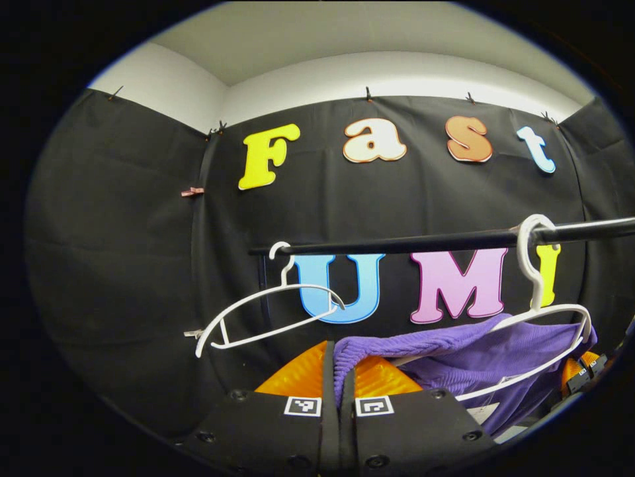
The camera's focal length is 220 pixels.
Input: Need depth of pixel (206, 246) from the camera. Roughly is fine.
Output: 84 centimeters.
Input: Say which is nearer to the lens: pixel (244, 308) or pixel (423, 134).
Output: Pixel (423, 134).
Input: Depth ordering question: pixel (264, 287) in front of pixel (344, 163) relative to the camera?
Output: Yes.
Input: How far is pixel (486, 299) from where the picture was taken? Roughly is fine.
Output: 50 centimeters.
Input: What is the Euclidean distance between pixel (244, 308) and pixel (423, 134)? Roughly is fine.
Output: 102 centimeters.
